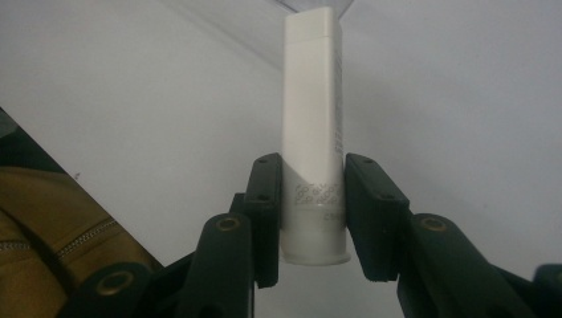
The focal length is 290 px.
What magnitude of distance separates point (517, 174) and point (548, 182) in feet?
0.055

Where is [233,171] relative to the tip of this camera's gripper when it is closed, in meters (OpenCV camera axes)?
(-0.040, 0.002, 0.081)

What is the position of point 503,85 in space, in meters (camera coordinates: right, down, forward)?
(0.141, -0.047, 0.182)

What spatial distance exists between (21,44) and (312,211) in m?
0.278

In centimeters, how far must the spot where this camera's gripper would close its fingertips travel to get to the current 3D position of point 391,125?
10.1

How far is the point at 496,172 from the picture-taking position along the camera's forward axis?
0.572ft

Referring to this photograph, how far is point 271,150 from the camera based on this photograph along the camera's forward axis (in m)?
0.193

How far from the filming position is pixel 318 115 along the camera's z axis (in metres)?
0.090

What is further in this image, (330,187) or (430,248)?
(330,187)

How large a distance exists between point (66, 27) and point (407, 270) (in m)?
0.285

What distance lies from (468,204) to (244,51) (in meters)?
0.177

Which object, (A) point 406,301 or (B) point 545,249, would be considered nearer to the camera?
(A) point 406,301

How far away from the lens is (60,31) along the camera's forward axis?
22.6cm

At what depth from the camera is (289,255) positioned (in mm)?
86

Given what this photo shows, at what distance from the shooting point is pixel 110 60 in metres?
0.217

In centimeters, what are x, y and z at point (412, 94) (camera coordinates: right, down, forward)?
(8.6, -4.2, 18.7)

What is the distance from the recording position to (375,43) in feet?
0.639

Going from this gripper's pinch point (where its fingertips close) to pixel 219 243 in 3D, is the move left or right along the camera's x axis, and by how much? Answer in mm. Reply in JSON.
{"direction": "left", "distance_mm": 22}

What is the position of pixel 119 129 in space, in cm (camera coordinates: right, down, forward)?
(-11.6, -2.1, 20.7)

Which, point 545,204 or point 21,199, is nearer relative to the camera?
point 545,204

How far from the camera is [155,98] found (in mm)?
208

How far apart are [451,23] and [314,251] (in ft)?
0.622

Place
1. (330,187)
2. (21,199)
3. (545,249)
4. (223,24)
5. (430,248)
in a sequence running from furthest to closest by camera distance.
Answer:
(21,199) > (223,24) > (545,249) > (330,187) > (430,248)

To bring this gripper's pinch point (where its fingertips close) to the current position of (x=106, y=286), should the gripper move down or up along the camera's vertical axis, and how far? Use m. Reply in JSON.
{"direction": "down", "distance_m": 0.017}

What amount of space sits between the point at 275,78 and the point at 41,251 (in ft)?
0.706

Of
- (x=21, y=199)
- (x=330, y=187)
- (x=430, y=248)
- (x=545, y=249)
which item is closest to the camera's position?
(x=430, y=248)

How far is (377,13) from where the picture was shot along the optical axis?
198 mm
